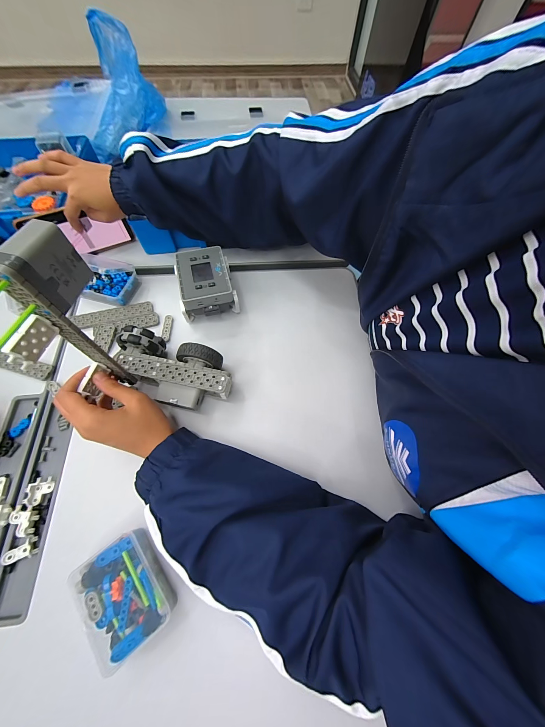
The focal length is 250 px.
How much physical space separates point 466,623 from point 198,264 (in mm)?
456

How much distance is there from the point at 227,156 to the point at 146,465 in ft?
1.332

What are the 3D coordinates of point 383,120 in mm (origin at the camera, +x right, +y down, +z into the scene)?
(98, -214, 217)

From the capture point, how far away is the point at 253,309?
42.8cm

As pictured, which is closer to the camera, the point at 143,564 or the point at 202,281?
the point at 143,564

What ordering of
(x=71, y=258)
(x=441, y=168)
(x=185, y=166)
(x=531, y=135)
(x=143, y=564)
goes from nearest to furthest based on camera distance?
(x=531, y=135)
(x=441, y=168)
(x=71, y=258)
(x=143, y=564)
(x=185, y=166)

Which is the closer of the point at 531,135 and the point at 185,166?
the point at 531,135

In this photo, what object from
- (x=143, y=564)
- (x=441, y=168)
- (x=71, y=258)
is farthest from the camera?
(x=143, y=564)

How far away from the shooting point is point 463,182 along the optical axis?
16.0 centimetres

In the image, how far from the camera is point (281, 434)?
339 mm

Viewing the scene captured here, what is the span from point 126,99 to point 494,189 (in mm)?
823

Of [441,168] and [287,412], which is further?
[287,412]

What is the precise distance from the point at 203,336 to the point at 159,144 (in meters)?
0.282

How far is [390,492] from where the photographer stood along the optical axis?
1.015 feet

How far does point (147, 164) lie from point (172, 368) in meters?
0.288

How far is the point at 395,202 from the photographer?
0.187m

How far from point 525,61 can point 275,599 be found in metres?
0.410

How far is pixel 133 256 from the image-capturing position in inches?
18.84

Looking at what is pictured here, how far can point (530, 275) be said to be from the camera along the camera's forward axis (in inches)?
5.65

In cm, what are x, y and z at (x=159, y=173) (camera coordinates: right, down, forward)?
(-16.0, -26.9, 35.0)

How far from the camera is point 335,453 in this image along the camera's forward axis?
33.3cm

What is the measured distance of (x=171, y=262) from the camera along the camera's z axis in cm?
46.8

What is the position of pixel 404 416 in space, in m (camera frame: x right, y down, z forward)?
(0.124, 0.050, 0.232)
